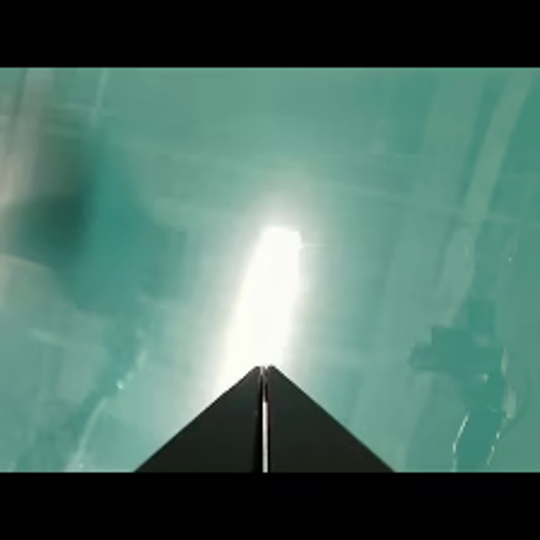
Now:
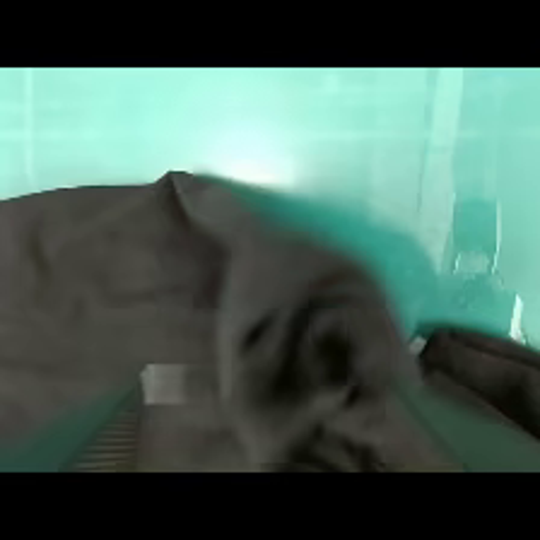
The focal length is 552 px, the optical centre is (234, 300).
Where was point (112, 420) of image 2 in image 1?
on the gripper
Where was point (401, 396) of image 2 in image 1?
on the gripper
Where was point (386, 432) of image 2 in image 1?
on the gripper
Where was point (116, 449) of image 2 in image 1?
on the gripper
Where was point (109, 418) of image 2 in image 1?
on the gripper
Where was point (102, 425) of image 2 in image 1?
on the gripper
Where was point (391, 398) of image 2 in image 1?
on the gripper
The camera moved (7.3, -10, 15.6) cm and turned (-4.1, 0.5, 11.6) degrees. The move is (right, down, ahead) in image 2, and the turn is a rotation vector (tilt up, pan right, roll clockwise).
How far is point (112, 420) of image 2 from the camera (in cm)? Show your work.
Match in image 1: it moves with the camera, so can't triangulate
Depth ~ 12.9 cm
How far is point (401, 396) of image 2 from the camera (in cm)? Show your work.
Match in image 1: it moves with the camera, so can't triangulate
Depth ~ 14.0 cm
